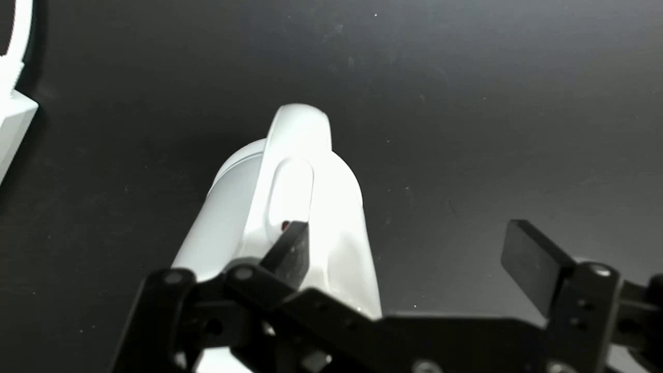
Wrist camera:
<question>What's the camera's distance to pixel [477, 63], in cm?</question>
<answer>~30.8 centimetres</answer>
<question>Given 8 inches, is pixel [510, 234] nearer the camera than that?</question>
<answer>yep</answer>
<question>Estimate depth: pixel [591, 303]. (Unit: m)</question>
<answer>~0.093 metres</answer>
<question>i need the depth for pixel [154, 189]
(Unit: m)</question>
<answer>~0.338 metres</answer>
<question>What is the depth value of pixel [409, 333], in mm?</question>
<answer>~89 millimetres</answer>
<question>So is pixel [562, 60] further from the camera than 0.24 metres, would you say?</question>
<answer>yep</answer>
